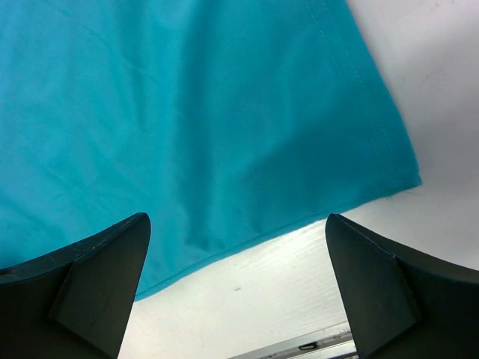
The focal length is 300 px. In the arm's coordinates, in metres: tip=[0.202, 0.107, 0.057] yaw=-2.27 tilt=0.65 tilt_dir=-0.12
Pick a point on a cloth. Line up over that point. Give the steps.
Cloth: at (188, 112)
Spot straight below the gripper: (265, 180)
Gap right in the picture ≈ -0.057 m
Gap up in the picture ≈ 0.043 m
Picture right, in the arm's axes = (cos(yaw), sin(yaw)) = (cos(-2.27), sin(-2.27)) = (-0.644, -0.765)
Picture up, in the arm's axes = (-sin(yaw), cos(yaw)) = (0.765, -0.644)
Move = gap right × picture right + gap up × picture up = -0.057 × (-0.644, -0.765) + 0.043 × (0.765, -0.644) = (0.070, 0.016) m
Target = tip + move = (0.202, 0.107) + (0.070, 0.016) = (0.272, 0.123) m
Distance to move = √(0.070² + 0.016²) = 0.072 m
Lined up before the move (within 0.02 m)? 0.072 ≥ 0.02, so no
